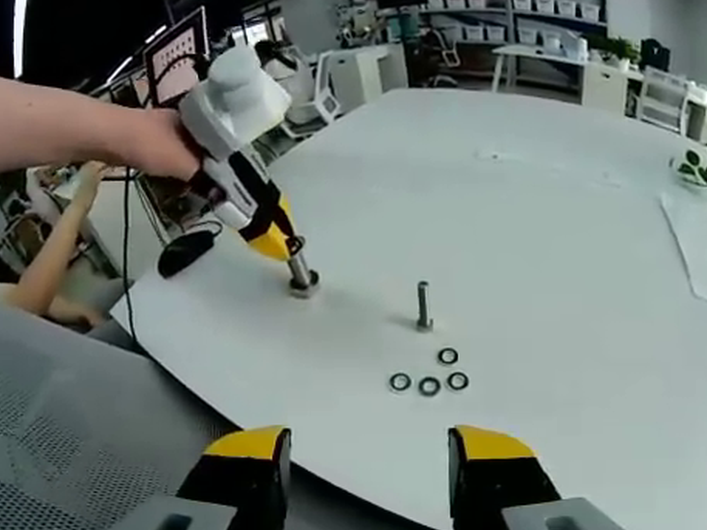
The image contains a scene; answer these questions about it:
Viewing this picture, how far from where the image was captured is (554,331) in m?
0.274

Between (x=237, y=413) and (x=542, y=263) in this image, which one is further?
(x=542, y=263)

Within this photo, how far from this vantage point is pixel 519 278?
1.096 ft

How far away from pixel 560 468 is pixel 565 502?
20.0 centimetres

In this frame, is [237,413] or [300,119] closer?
[237,413]

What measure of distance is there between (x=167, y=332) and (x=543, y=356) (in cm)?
45.1

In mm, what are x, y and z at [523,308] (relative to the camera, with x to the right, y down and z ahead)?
(178, 43, 304)

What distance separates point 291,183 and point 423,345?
0.457 m

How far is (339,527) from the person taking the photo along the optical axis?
0.618ft

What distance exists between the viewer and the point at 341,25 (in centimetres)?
421.6

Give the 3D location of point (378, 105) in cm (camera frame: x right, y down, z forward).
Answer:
(8.1, -52.7, 97.9)

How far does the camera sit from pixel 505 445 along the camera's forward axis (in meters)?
0.084

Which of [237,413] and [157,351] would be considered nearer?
[237,413]

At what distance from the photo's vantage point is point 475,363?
10.70 inches

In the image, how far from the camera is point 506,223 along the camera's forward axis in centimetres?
41.0

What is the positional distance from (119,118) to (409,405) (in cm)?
34.1

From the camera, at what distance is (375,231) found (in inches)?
17.82

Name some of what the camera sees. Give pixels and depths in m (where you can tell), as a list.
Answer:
- mesh chair (54, 442)
- upright threaded stud (424, 303): 0.296 m
- white round table (566, 212): 0.405 m
